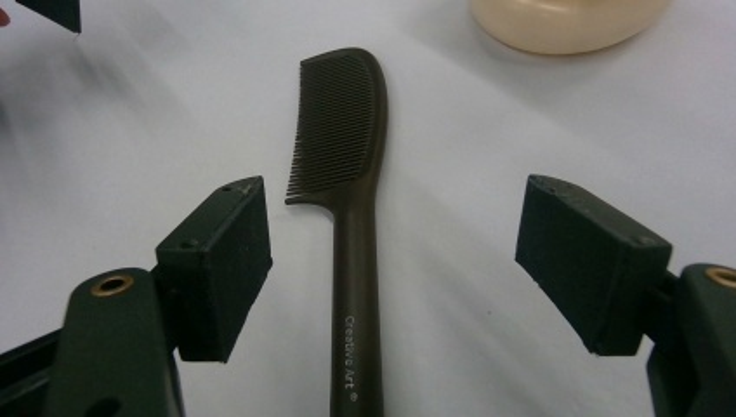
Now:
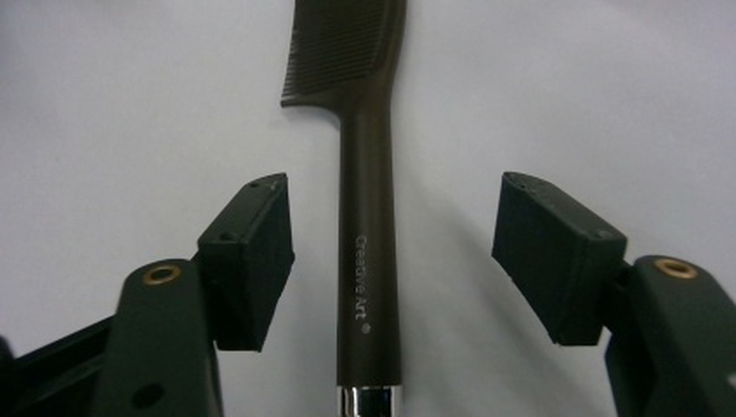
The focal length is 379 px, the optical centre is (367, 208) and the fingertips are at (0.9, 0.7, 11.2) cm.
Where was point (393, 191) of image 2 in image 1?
[377, 277]
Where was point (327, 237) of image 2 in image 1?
[323, 314]
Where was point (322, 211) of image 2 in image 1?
[318, 291]
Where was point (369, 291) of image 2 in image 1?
[356, 364]
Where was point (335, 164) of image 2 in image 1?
[330, 251]
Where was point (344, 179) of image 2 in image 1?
[336, 267]
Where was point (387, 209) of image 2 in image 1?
[372, 292]
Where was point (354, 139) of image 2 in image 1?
[345, 233]
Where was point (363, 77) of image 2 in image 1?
[353, 180]
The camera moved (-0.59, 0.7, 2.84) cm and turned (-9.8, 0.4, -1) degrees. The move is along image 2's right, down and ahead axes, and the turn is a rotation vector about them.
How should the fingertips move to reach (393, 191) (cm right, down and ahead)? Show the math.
Match in image 1: (377, 277)
Lens distortion: small
With the camera's turn undone = (377, 277) rotated by (9.8, -0.4, 1) degrees = (374, 212)
Shift in y = 212 - 191 = 21 px
Pixels from centre = 212 - 208 = 4 px
Depth = (focal length * move down - pixels from centre * move ahead) / shift = (379 * 0.7 - 4 * 2.84) / 21 = (265.3 - 11.36) / 21 = 253.94 / 21 = 12.1 cm
Right of the camera = (x - centre x) * depth / focal length = (393 - 367) * 12.1 / 379 = 0.8 cm
Down from the camera = (y - centre y) * depth / focal length = (191 - 208) * 12.1 / 379 = -0.5 cm
Offset = (right, down, depth) - fingertips = (0.8, -0.5, 12.1) - (0.9, 0.7, 11.2) = (-0.1, -1.2, 0.9) cm
Between the fingers? maybe
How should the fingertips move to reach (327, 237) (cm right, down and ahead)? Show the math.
Match in image 1: (323, 314)
Lens distortion: small, but there's too little parallax to triangulate reliably
Estimated depth ~ 13.8 cm
Right of the camera = (x - centre x) * depth / focal length = (327 - 367) * 13.8 / 379 = -1.5 cm
Down from the camera = (y - centre y) * depth / focal length = (237 - 208) * 13.8 / 379 = 1.1 cm
Offset = (right, down, depth) - fingertips = (-1.5, 1.1, 13.8) - (0.9, 0.7, 11.2) = (-2.4, 0.4, 2.6) cm
Between the fingers? no
